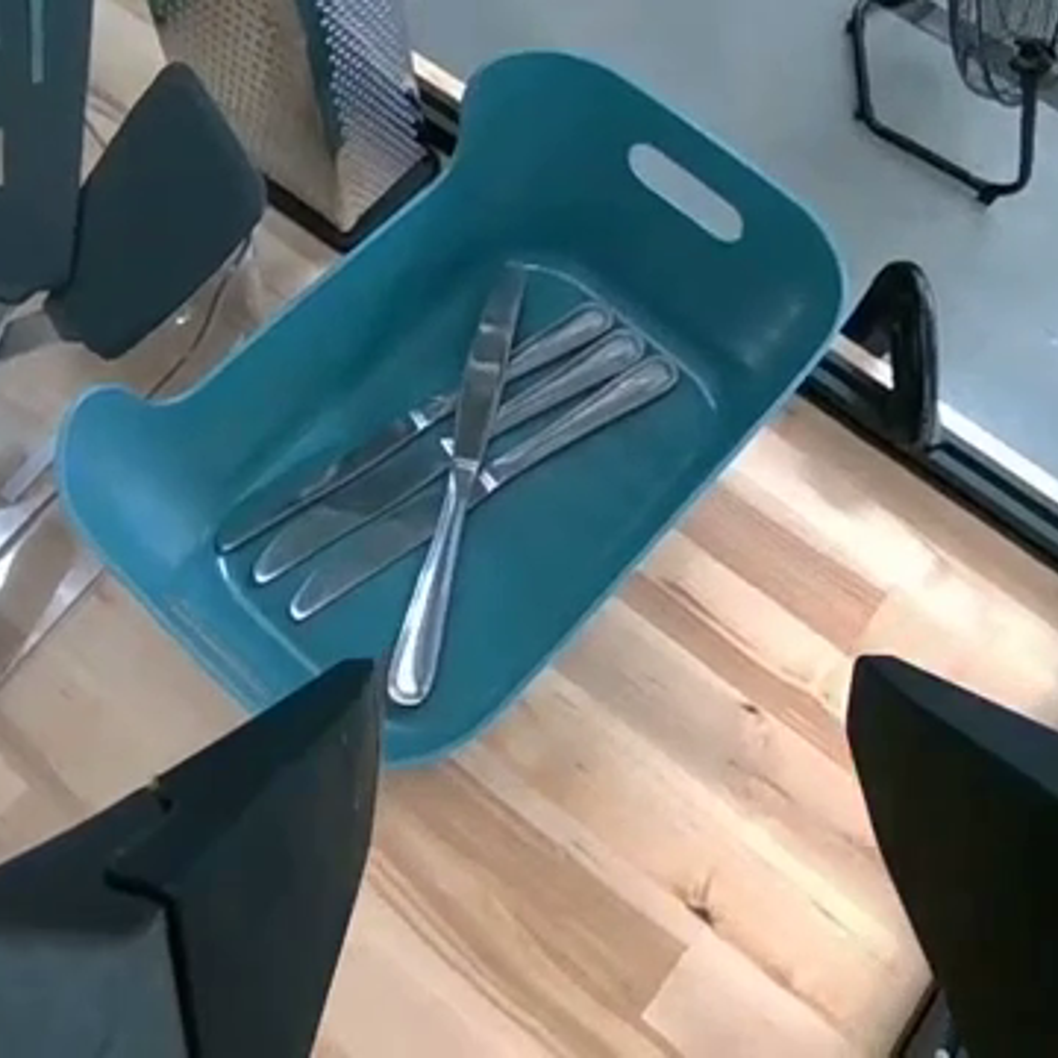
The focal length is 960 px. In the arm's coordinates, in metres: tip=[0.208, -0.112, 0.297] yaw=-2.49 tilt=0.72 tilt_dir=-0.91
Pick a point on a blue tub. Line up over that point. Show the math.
Blue tub: pixel (592, 230)
Going straight down, the gripper lands at: (573, 832)
Gap right in the picture ≈ 0.009 m
Gap up in the picture ≈ 0.275 m
Picture right, in the arm's axes = (cos(yaw), sin(yaw)) = (cos(-2.49), sin(-2.49)) = (-0.795, -0.606)
Picture up, in the arm's axes = (-sin(yaw), cos(yaw)) = (0.606, -0.795)
Move = gap right × picture right + gap up × picture up = 0.009 × (-0.795, -0.606) + 0.275 × (0.606, -0.795) = (0.159, -0.224) m
Target = tip + move = (0.208, -0.112) + (0.159, -0.224) = (0.367, -0.336) m
Distance to move = √(0.159² + (-0.224)²) = 0.275 m
Lined up already (within 0.02 m)? 0.275 ≥ 0.02, so no
